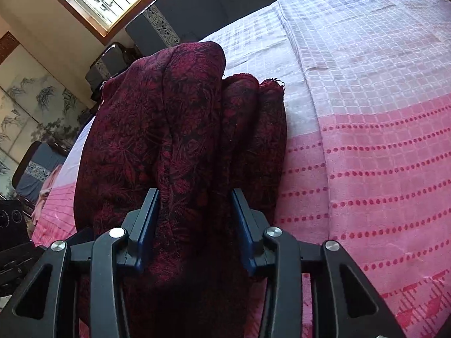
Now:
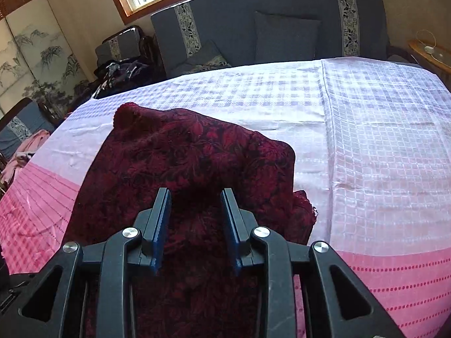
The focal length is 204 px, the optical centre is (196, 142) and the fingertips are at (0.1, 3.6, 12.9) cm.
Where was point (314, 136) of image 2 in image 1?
[281, 51]
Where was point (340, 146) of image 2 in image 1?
[303, 45]
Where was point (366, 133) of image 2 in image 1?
[328, 31]
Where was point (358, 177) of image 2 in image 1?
[330, 61]
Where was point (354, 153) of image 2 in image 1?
[320, 47]
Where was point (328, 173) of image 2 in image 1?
[300, 69]
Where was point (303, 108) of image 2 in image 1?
[267, 38]
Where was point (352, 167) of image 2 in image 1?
[320, 56]
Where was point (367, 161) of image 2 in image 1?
[335, 48]
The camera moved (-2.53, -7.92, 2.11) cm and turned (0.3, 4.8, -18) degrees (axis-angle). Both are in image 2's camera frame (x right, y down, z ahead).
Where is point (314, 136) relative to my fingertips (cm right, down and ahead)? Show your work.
Same point in image 1: (281, 51)
Lens distortion: too large to triangulate
Estimated depth ~ 23.7 cm
Right of the camera ~ 15.7 cm
Down from the camera ~ -0.7 cm
Offset = (right, down, depth) - fingertips = (15.7, -0.7, 23.7) - (0.1, 3.6, 12.9) = (15.6, -4.3, 10.8) cm
Between the fingers? no
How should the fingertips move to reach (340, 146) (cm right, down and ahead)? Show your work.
Same point in image 1: (303, 45)
Lens distortion: too large to triangulate
Estimated depth ~ 20.7 cm
Right of the camera ~ 17.9 cm
Down from the camera ~ 0.5 cm
Offset = (right, down, depth) - fingertips = (17.9, 0.5, 20.7) - (0.1, 3.6, 12.9) = (17.8, -3.1, 7.8) cm
Between the fingers? no
